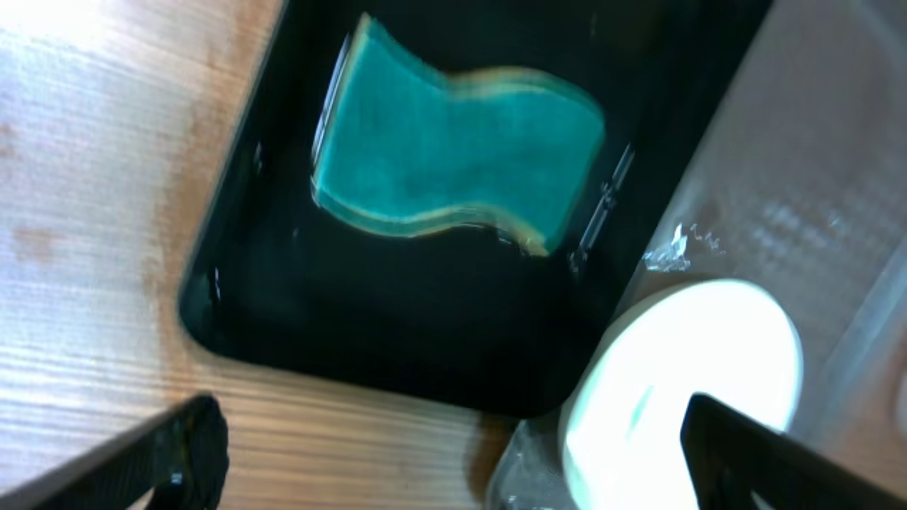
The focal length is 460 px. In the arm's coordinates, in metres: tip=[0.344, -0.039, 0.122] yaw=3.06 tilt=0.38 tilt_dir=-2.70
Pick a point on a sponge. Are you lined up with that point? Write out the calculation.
Sponge: at (458, 149)
Spot straight below the gripper: (359, 254)
Offset right in the image ≈ 0.038 m
Offset up in the image ≈ 0.049 m
Image right, in the arm's axes = (cos(yaw), sin(yaw)) = (cos(3.06), sin(3.06)) = (-0.997, 0.082)
Image up, in the arm's axes = (-sin(yaw), cos(yaw)) = (-0.082, -0.997)
Move = offset right × image right + offset up × image up = 0.038 × (-0.997, 0.082) + 0.049 × (-0.082, -0.997) = (-0.042, -0.046) m
New position = tip + move = (0.344, -0.039) + (-0.042, -0.046) = (0.302, -0.085) m
Length of the move = √((-0.042)² + (-0.046)²) = 0.062 m
Lined up (within 0.02 m)? 0.062 ≥ 0.02, so no
